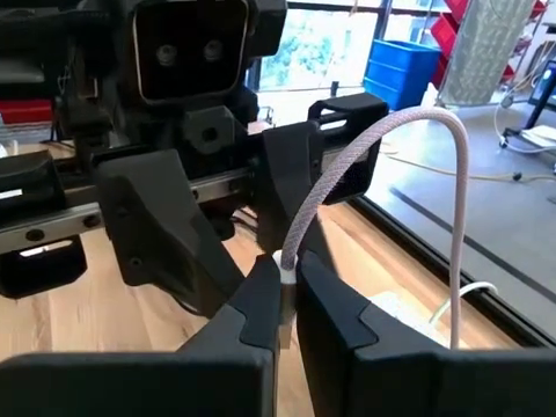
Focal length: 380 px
> Find the distance between the spot at pixel (x=526, y=126) and the camera. (Unit: m) Number only.
3.66
> What's the distance between the spot at pixel (x=343, y=234) and the spot at pixel (x=554, y=130)? (Unit: m) Number only.
3.97
> distance from the spot at pixel (x=526, y=126) to the spot at pixel (x=462, y=52)? (Unit: m) Number only.
0.95
> Depth-wise, the spot at pixel (x=343, y=234) or the spot at pixel (x=462, y=52): which comes first?
spot at pixel (x=343, y=234)
